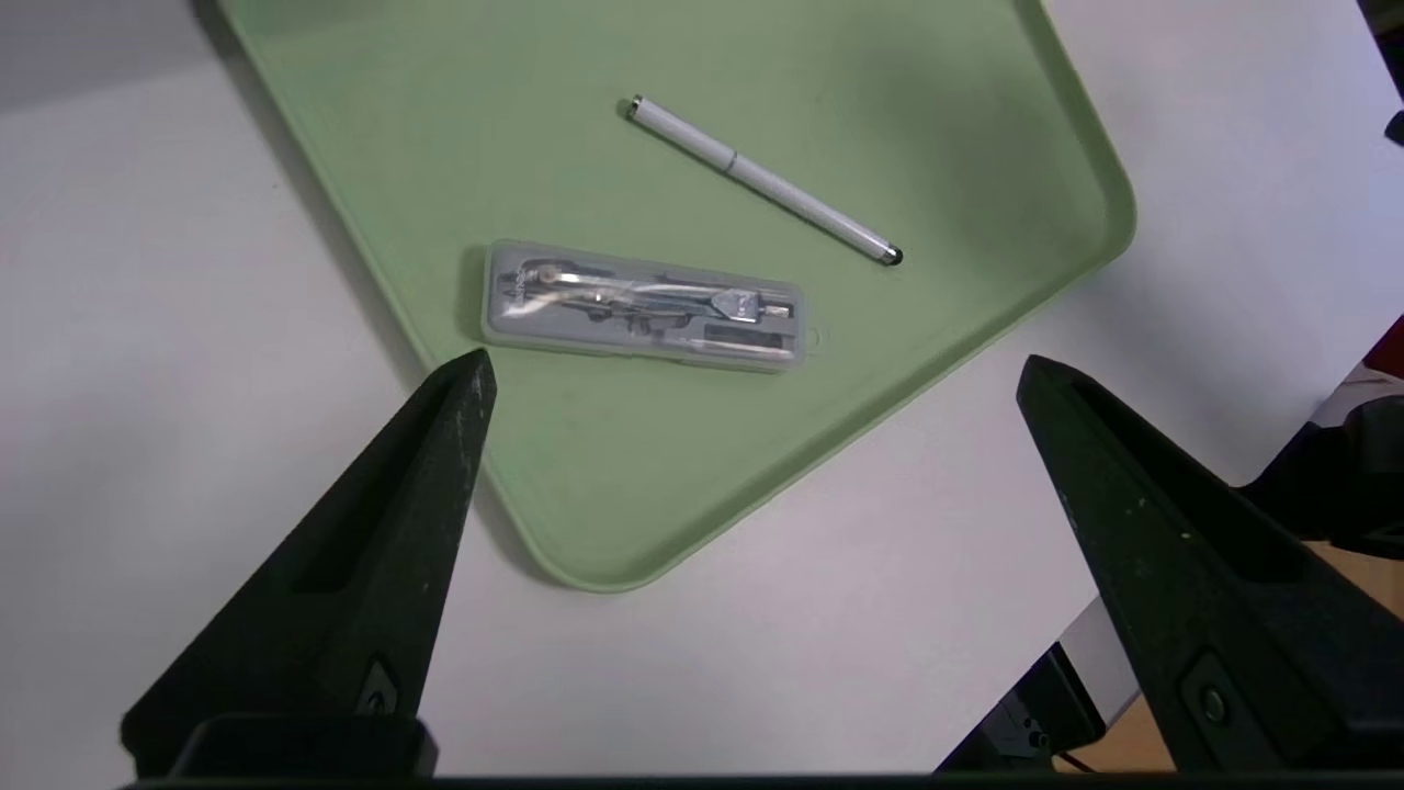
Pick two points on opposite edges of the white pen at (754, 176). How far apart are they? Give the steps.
True size ≈ 13.7 cm
Endpoints: (631, 103), (899, 262)
Size in pixels = √((899 − 631)² + (262 − 103)²) = 312 px
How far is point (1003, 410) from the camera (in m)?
0.34
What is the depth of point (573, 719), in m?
0.24
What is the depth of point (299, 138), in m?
0.23
